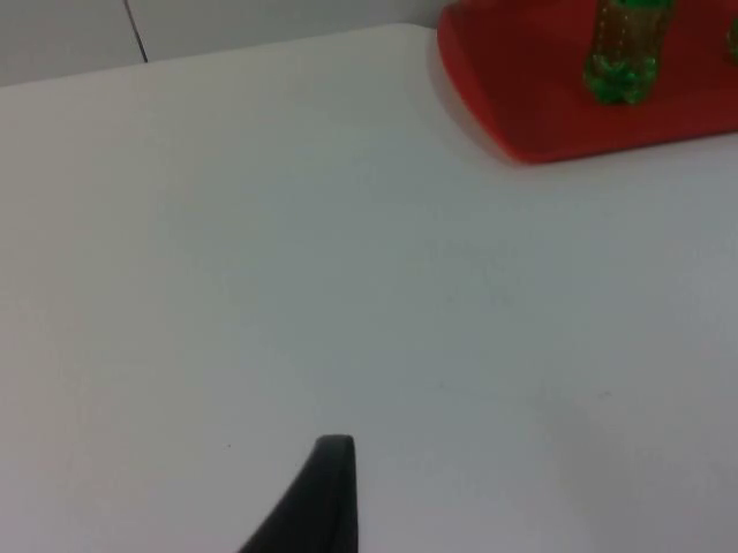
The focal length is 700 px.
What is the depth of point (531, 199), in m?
0.576
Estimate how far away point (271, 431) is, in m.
0.450
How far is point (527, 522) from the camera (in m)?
0.406
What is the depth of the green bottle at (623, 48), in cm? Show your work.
Actual size ≈ 5.6 cm
Endpoints: (592, 42), (658, 55)
Apparent size = √((658 − 592)² + (55 − 42)²) = 67 px
Depth = focal length × actual size / apparent size = 700 × 5.6 / 67 = 58.5 cm
